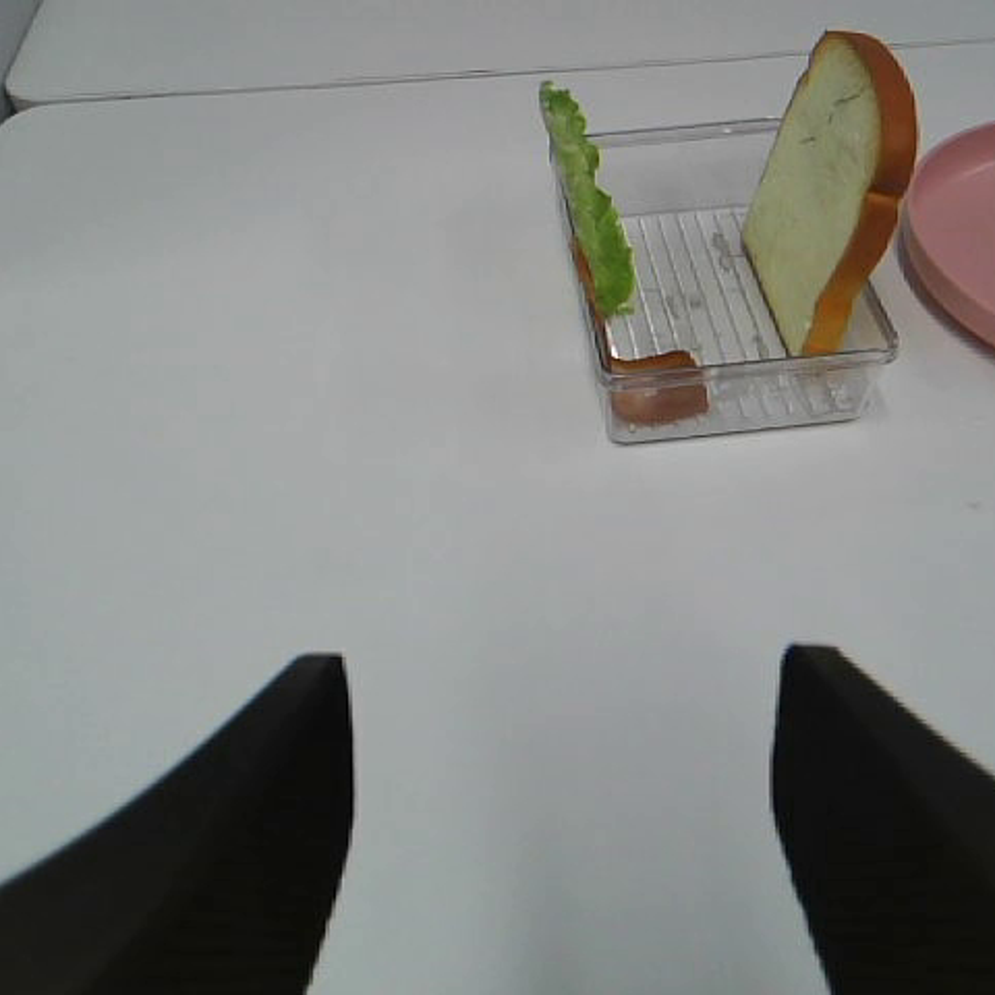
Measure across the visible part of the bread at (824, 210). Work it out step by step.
Physical size ~ 13.8 cm
Endpoints: (779, 331), (885, 48)
Size in the image = sqrt((885 - 779)**2 + (331 - 48)**2) = 302 px
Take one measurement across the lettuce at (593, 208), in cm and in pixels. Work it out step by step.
Physical size ~ 11.4 cm
Endpoints: (561, 90), (622, 312)
Size in the image = sqrt((622 - 561)**2 + (312 - 90)**2) = 230 px
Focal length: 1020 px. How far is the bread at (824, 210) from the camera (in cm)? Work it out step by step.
Depth = focal length * physical size / size in the image = 1020 * 13.8 / 302 = 46.6 cm
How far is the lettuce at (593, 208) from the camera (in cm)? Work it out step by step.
Depth = focal length * physical size / size in the image = 1020 * 11.4 / 230 = 50.6 cm
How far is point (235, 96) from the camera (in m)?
0.677
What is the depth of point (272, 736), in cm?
9.5
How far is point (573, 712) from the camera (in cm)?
38.8
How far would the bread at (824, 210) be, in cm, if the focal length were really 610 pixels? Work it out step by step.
Depth = focal length * physical size / size in the image = 610 * 13.8 / 302 = 27.9 cm
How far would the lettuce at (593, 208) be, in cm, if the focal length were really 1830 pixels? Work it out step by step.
Depth = focal length * physical size / size in the image = 1830 * 11.4 / 230 = 90.7 cm
